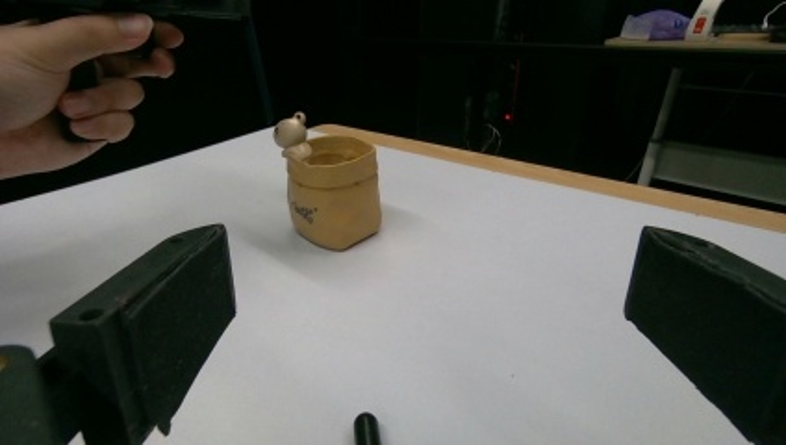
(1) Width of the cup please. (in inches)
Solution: 3.0 inches
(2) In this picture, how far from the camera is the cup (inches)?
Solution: 12.3 inches
